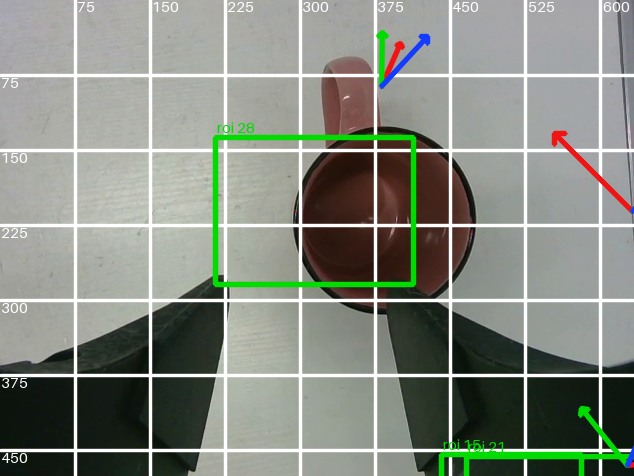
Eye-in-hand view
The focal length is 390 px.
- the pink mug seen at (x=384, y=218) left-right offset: Right: 55mm
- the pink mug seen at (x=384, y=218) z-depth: 290mm
